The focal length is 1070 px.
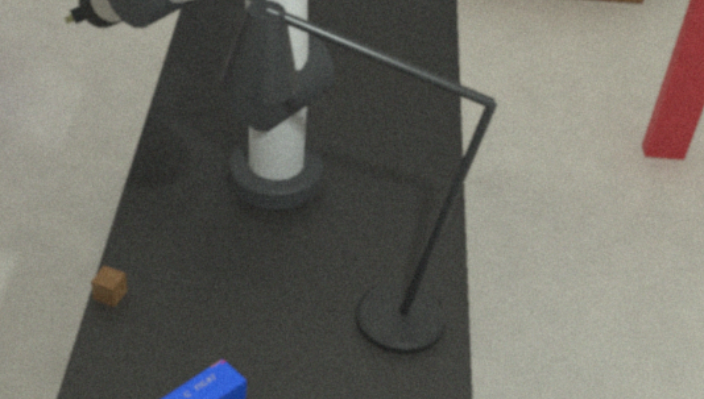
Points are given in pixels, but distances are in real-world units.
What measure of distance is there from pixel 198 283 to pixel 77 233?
1.03 m

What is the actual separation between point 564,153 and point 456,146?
1094mm

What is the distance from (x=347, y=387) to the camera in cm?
130.7

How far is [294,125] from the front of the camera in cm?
148.4

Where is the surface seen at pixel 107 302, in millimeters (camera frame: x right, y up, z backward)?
(-320, -134, -1375)

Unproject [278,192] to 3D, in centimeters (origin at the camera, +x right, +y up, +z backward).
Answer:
(-10.4, 0.9, -151.9)

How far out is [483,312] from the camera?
2281 millimetres

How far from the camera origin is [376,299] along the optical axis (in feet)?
4.59

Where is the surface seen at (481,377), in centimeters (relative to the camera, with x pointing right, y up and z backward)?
(25.9, -35.6, -214.8)

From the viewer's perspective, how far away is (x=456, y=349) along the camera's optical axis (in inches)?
53.84

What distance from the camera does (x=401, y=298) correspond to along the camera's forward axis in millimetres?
1403

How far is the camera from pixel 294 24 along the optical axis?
110.6cm

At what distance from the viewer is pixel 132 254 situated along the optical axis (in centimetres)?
145.0

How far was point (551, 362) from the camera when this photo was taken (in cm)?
219.1
